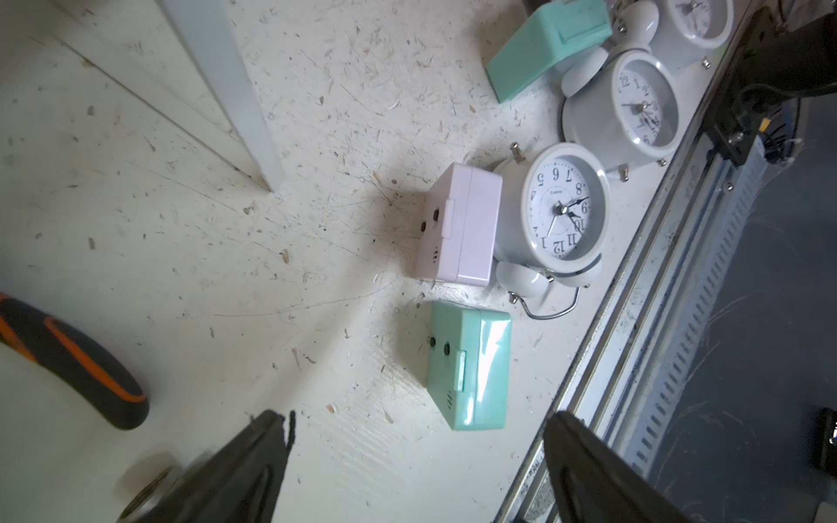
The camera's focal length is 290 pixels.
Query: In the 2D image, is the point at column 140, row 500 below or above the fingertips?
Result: below
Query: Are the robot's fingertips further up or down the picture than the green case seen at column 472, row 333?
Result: down
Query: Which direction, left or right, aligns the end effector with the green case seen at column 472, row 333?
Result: right
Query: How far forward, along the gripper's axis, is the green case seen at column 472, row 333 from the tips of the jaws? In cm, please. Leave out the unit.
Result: 6.0
